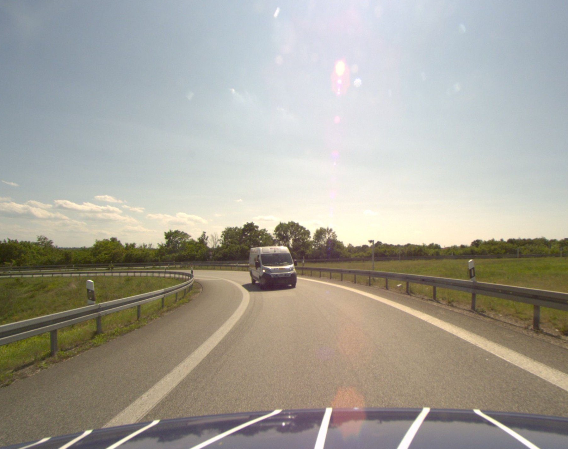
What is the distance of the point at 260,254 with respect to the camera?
56.3ft

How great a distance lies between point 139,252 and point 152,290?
6057 cm

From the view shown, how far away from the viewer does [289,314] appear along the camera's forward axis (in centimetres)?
885

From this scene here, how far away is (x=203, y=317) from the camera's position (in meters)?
9.71

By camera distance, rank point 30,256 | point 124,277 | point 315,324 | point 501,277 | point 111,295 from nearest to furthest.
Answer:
point 315,324, point 501,277, point 111,295, point 124,277, point 30,256

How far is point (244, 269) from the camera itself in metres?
43.9

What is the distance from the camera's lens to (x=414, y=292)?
34.4 ft

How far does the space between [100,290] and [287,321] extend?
107 feet

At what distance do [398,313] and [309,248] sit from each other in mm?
55544

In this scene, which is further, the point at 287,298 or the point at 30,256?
the point at 30,256

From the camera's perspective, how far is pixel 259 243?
70.0 m

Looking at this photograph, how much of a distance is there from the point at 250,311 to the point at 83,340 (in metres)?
4.42

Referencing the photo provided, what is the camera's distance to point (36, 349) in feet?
23.2

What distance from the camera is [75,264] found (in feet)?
256

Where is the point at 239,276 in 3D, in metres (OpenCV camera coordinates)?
(-4.44, 5.49, 30.96)

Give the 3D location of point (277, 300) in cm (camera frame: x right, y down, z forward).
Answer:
(-19, 323, 1210)

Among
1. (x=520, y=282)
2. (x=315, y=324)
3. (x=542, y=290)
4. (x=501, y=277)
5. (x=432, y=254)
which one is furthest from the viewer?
(x=432, y=254)

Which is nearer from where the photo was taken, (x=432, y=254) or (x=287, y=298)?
(x=287, y=298)

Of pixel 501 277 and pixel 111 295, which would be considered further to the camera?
pixel 111 295

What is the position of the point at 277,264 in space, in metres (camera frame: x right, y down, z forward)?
(-0.28, 2.34, 16.91)

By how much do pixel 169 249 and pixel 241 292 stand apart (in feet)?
238

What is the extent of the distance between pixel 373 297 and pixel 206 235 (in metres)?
72.1

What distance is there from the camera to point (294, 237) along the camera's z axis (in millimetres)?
70821
